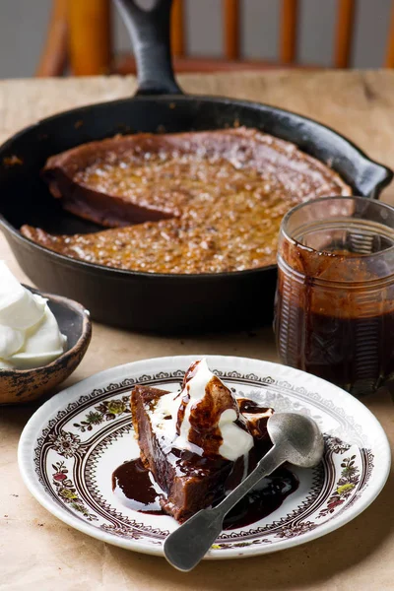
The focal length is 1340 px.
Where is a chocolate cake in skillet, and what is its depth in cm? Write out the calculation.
Location: (183, 198)
Opposite edges: (21, 230), (346, 186)
Size in pixels = √((346 - 21)² + (230 - 186)²) = 328 px
Real size ≈ 24.2 cm
Depth = focal length × real size / size in pixels = 1340 × 24.2 / 328 = 98.9 cm
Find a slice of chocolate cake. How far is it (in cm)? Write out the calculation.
Location: (198, 440)
Opposite edges: (192, 365), (204, 507)
Size in pixels = √((204 - 192)² + (507 - 365)²) = 143 px
Real size ≈ 7.0 cm
Depth = focal length × real size / size in pixels = 1340 × 7.0 / 143 = 65.6 cm
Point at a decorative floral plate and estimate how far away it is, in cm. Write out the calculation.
Location: (107, 441)
Opposite edges: (19, 453), (388, 459)
Size in pixels = √((388 - 19)² + (459 - 453)²) = 369 px
Real size ≈ 18.8 cm
Depth = focal length × real size / size in pixels = 1340 × 18.8 / 369 = 68.3 cm
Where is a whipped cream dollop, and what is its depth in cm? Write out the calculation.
Location: (204, 416)
Opposite edges: (171, 392), (244, 454)
Size in pixels = √((244 - 171)² + (454 - 392)²) = 96 px
Real size ≈ 4.7 cm
Depth = focal length × real size / size in pixels = 1340 × 4.7 / 96 = 65.6 cm
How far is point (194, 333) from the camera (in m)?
0.821
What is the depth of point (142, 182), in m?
1.007
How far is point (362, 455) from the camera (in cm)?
67.9
